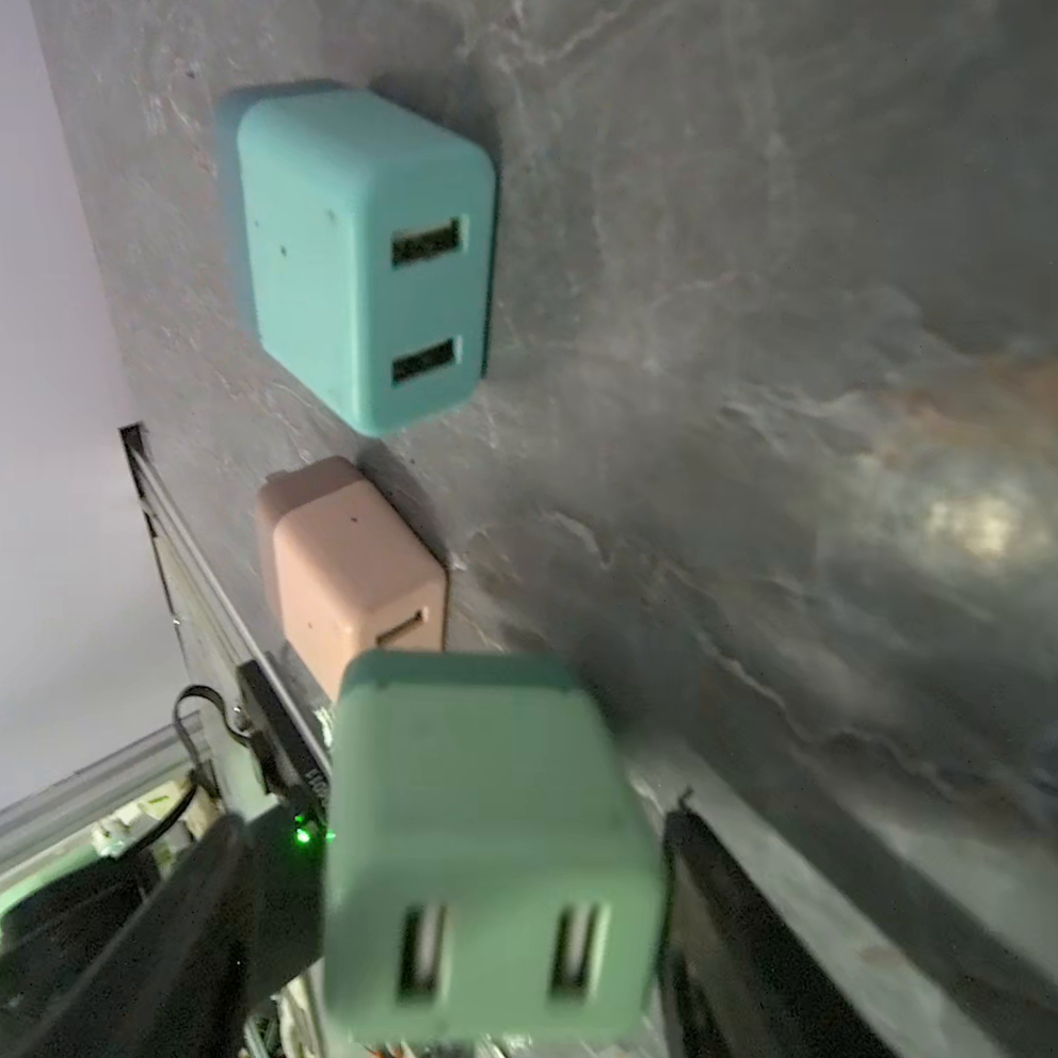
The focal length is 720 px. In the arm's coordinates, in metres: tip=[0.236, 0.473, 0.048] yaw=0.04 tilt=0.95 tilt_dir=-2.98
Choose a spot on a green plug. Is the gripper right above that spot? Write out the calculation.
Green plug: pixel (491, 860)
Going straight down, the gripper lands at: (636, 728)
Error right in the picture ≈ 0.008 m, after correcting for the viewing angle (in raw pixels, the point is left of the landing spot)
Error up in the picture ≈ 0.013 m, after correcting for the viewing angle (in raw pixels, the point is below the landing spot)
Picture right, in the arm's axes = (cos(yaw), sin(yaw)) = (cos(0.04), sin(0.04)) = (0.999, 0.040)
Picture up, in the arm's axes = (-sin(yaw), cos(yaw)) = (-0.040, 0.999)
Move = error right × picture right + error up × picture up = 0.008 × (0.999, 0.040) + 0.013 × (-0.040, 0.999) = (0.007, 0.013) m
New position = tip + move = (0.236, 0.473) + (0.007, 0.013) = (0.243, 0.486) m
Length of the move = √(0.007² + 0.013²) = 0.015 m
Lined up (within 0.02 m)? 0.015 < 0.02, so yes
